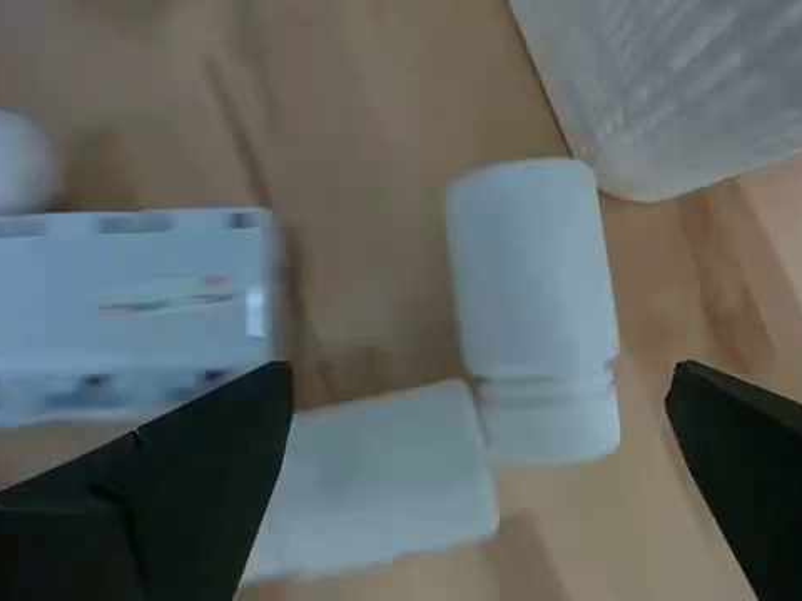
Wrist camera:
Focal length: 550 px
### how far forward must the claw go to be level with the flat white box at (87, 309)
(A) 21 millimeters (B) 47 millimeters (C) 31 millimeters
(C)

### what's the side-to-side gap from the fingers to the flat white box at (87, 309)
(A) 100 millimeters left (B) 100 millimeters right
(A)

